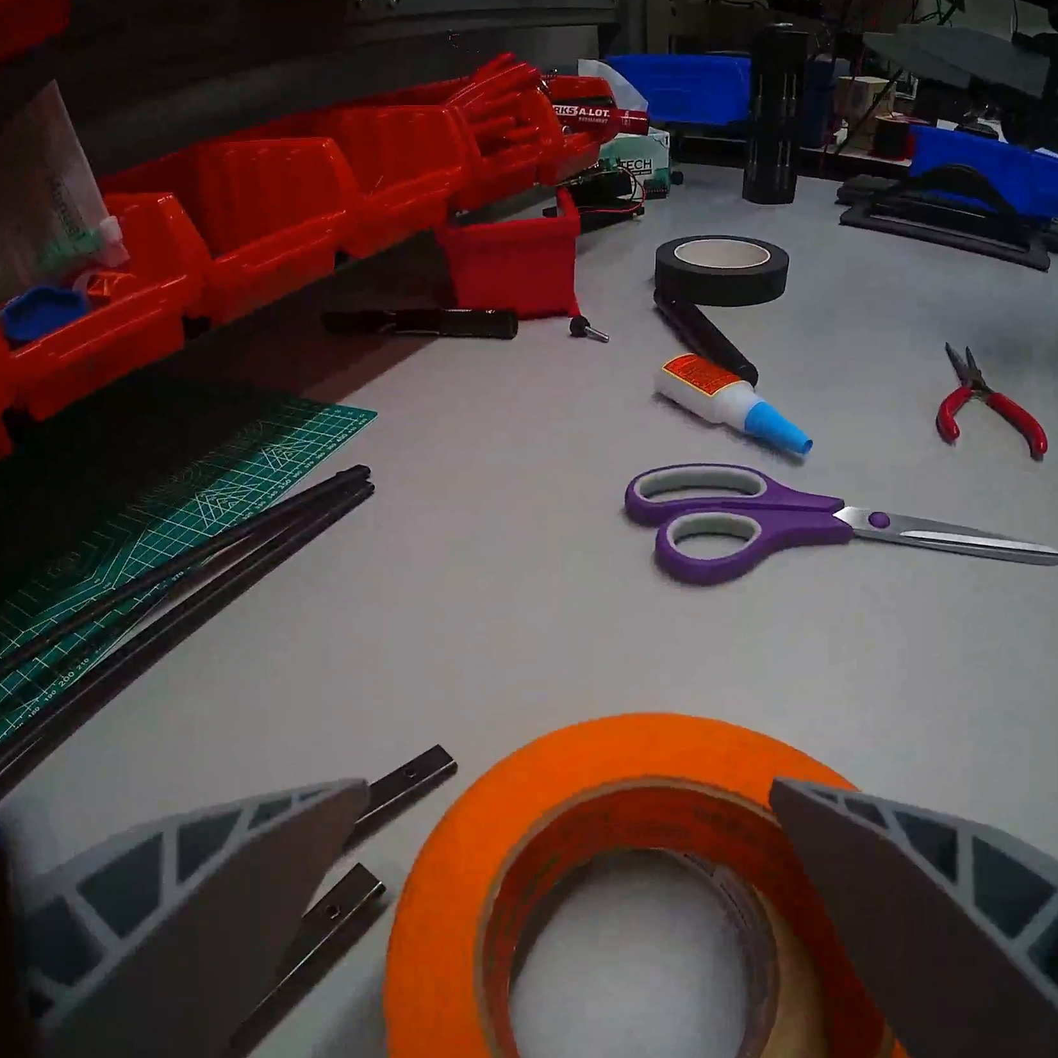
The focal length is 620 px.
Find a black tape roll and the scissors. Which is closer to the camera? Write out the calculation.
Black tape roll: at (730, 271), depth ≈ 46.5 cm
Scissors: at (747, 505), depth ≈ 28.8 cm
Compare the depths: 28.8 < 46.5
Closer to the camera: scissors
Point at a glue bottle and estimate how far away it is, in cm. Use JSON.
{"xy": [690, 381], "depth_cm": 35.5}
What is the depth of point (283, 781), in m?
0.216
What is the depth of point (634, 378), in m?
0.401
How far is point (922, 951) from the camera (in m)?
0.071
